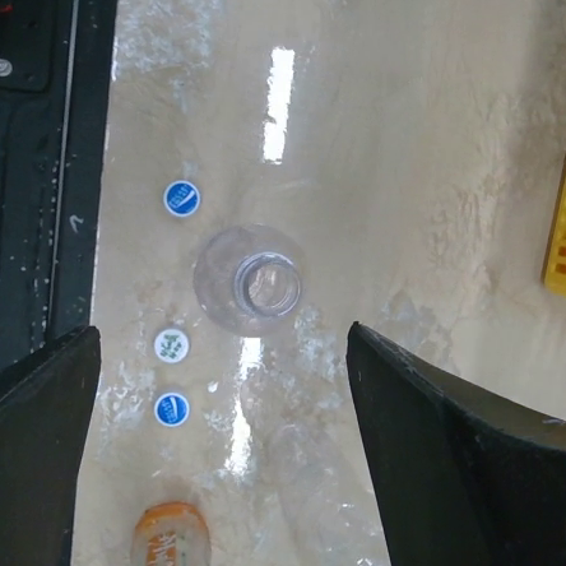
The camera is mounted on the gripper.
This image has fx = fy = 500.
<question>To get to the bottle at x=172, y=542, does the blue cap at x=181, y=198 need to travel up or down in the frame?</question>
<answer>Down</answer>
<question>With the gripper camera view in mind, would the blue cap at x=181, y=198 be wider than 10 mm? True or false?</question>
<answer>True</answer>
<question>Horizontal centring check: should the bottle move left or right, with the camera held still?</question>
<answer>Right</answer>
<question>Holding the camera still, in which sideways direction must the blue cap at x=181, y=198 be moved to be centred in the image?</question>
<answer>Right</answer>
